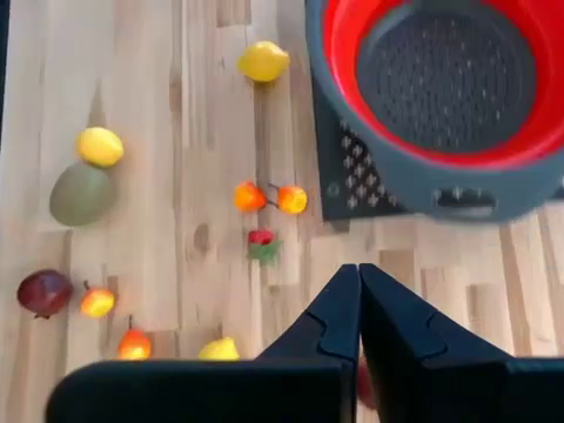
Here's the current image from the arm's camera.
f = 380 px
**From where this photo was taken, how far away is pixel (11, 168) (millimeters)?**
Roughly 503 mm

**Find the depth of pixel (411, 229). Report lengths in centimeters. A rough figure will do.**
Roughly 41 cm

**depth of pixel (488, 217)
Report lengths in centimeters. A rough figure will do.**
Roughly 20 cm

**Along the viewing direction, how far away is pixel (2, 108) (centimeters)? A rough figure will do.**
Roughly 52 cm

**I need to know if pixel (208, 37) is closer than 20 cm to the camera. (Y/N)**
N

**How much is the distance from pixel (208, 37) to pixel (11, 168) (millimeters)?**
Roughly 289 mm

